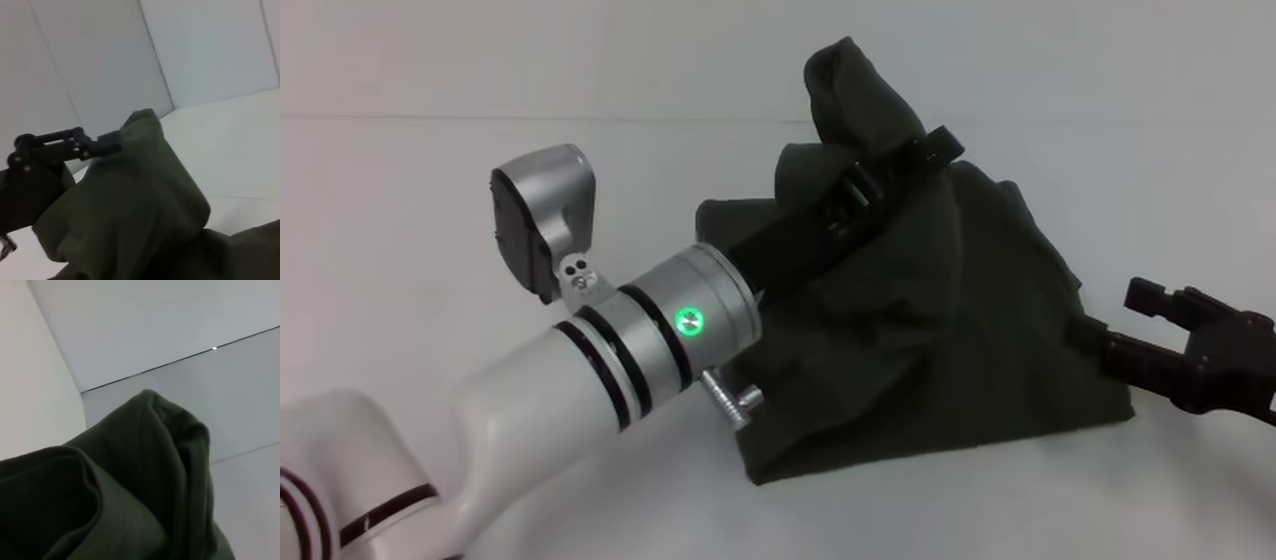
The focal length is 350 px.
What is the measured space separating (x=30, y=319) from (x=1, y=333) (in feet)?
0.807

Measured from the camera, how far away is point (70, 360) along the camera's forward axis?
102.6 cm

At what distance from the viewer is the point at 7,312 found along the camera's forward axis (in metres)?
0.615

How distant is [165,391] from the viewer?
1.042m

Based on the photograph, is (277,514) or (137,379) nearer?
(277,514)

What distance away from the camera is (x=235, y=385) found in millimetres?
998

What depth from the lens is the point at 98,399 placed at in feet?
3.553

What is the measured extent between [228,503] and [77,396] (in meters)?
0.519

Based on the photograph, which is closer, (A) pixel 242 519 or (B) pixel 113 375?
(A) pixel 242 519

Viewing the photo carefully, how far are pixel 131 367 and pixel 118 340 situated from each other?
10.2 cm

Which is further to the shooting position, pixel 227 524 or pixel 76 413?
pixel 76 413

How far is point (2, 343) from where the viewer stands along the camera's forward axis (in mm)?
529

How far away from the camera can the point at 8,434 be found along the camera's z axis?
1.439 ft

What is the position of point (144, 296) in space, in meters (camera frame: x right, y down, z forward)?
(0.013, -0.325, 0.942)

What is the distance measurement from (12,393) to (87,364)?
22.13 inches

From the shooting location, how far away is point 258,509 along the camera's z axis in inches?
30.80

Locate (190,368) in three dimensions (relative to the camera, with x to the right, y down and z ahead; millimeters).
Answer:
(150, -156, 1074)

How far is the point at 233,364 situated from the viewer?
104.4cm

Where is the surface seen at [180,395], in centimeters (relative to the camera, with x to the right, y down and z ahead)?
(11.6, -7.0, 102.0)

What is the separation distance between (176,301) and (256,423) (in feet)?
1.282

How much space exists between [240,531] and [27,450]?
499 mm
